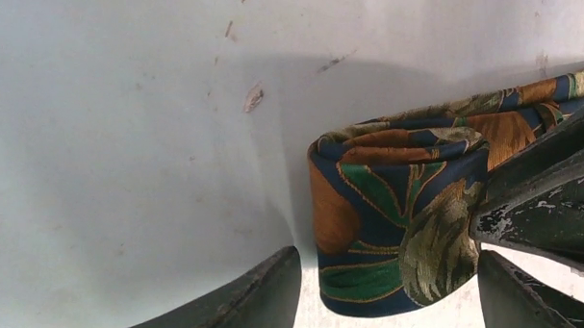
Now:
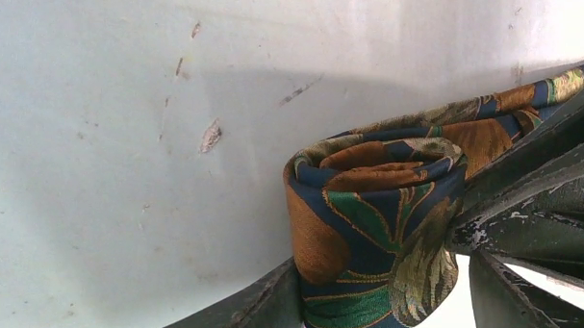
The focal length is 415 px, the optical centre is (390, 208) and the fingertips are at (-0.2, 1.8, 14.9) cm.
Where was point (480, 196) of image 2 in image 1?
[507, 185]
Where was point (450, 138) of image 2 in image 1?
[474, 127]
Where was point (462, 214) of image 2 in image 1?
[488, 201]
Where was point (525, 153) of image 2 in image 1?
[554, 142]
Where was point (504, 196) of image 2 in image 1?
[532, 185]
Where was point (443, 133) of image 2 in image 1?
[467, 123]
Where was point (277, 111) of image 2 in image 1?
[314, 78]
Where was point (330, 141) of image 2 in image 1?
[357, 127]
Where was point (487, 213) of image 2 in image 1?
[513, 201]
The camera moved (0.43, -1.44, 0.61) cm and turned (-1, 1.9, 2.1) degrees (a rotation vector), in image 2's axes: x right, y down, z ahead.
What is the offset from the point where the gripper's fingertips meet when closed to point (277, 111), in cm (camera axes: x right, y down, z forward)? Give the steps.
Match in image 1: (314, 78)
Lens distortion: small
Without the rotation = (314, 78) rotated by (1, -1.9, -2.1) degrees = (294, 72)
Shift in y = 72 − 111 = -39 px
Pixels from centre = 72 − 208 = -136 px
Depth = (focal length × move down − pixels from centre × move ahead) ÷ shift = (415 × (-1.44) − (-136) × 0.61) ÷ (-39) = (-597.6 − (-82.96)) ÷ (-39) = -514.64 ÷ (-39) = 13.2 cm
Right of the camera = (x − centre x) × depth ÷ focal length = (277 − 390) × 13.2 ÷ 415 = -3.6 cm
Down from the camera = (y − centre y) × depth ÷ focal length = (111 − 208) × 13.2 ÷ 415 = -3.1 cm
Offset = (right, down, depth) − fingertips = (-3.6, -3.1, 13.2) − (-0.2, 1.8, 14.9) = (-3.4, -4.9, -1.7) cm
If I closed now, would that point be between the fingertips? no
